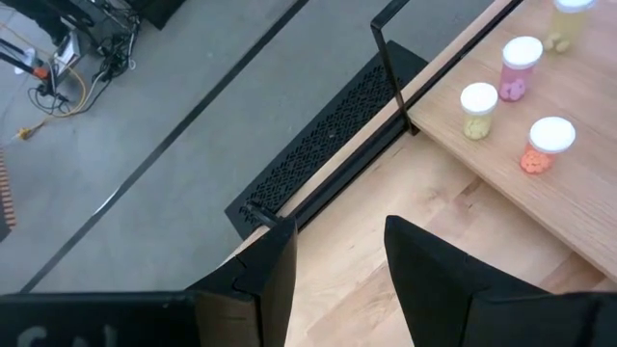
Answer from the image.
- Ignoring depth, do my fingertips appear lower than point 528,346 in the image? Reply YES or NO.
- NO.
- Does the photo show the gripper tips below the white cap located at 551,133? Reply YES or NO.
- YES.
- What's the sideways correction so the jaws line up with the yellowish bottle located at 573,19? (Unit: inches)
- 8.2 inches right, more or less.
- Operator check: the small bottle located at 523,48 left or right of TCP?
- Pretty sure it's right.
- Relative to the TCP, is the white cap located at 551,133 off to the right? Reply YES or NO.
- YES.
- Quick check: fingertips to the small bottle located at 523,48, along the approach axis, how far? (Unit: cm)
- I'd say 16.8 centimetres.
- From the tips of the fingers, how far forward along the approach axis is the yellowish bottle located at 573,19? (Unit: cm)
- 19.3 centimetres forward.
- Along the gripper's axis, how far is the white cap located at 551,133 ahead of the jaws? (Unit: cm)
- Approximately 12.0 centimetres.
